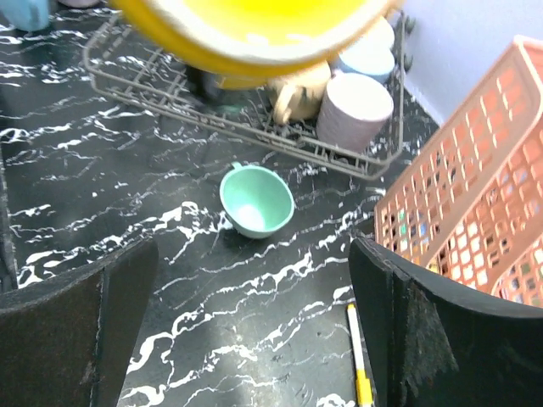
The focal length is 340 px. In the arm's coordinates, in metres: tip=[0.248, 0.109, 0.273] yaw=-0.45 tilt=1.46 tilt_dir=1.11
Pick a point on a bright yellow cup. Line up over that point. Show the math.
Bright yellow cup: pixel (242, 38)
Where the gripper would land: (221, 351)
Offset right in the picture ≈ -0.015 m (as if seen from straight overhead; perspective puts the point's pixel right of the landing spot)
Offset up in the picture ≈ 0.004 m
Picture right, in the arm's axes = (cos(yaw), sin(yaw)) = (cos(-0.45), sin(-0.45)) = (0.900, -0.435)
Picture up, in the arm's axes = (-sin(yaw), cos(yaw)) = (0.435, 0.900)
Move = offset right * picture right + offset up * picture up = -0.015 * (0.900, -0.435) + 0.004 * (0.435, 0.900) = (-0.012, 0.010) m
New position = tip + move = (0.248, 0.109) + (-0.012, 0.010) = (0.236, 0.119) m
Distance to move = sqrt((-0.012)^2 + 0.010^2) = 0.016 m
Lined up already (within 0.02 m)? 0.016 < 0.02, so yes
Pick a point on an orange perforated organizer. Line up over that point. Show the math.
Orange perforated organizer: pixel (461, 214)
Where the gripper would land: (221, 351)
Offset right in the picture ≈ 0.200 m
Offset up in the picture ≈ 0.089 m
Picture right, in the arm's axes = (cos(yaw), sin(yaw)) = (cos(-0.45), sin(-0.45)) = (0.900, -0.435)
Picture up, in the arm's axes = (-sin(yaw), cos(yaw)) = (0.435, 0.900)
Move = offset right * picture right + offset up * picture up = 0.200 * (0.900, -0.435) + 0.089 * (0.435, 0.900) = (0.219, -0.007) m
New position = tip + move = (0.248, 0.109) + (0.219, -0.007) = (0.467, 0.102) m
Distance to move = sqrt(0.219^2 + (-0.007)^2) = 0.219 m
Lined up already (within 0.02 m)? 0.219 >= 0.02, so no
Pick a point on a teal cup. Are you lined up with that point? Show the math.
Teal cup: pixel (257, 199)
Where the gripper would land: (221, 351)
Offset right in the picture ≈ 0.034 m
Offset up in the picture ≈ 0.186 m
Picture right, in the arm's axes = (cos(yaw), sin(yaw)) = (cos(-0.45), sin(-0.45)) = (0.900, -0.435)
Picture up, in the arm's axes = (-sin(yaw), cos(yaw)) = (0.435, 0.900)
Move = offset right * picture right + offset up * picture up = 0.034 * (0.900, -0.435) + 0.186 * (0.435, 0.900) = (0.112, 0.153) m
New position = tip + move = (0.248, 0.109) + (0.112, 0.153) = (0.360, 0.262) m
Distance to move = sqrt(0.112^2 + 0.153^2) = 0.190 m
Lined up (within 0.02 m)? 0.190 >= 0.02, so no
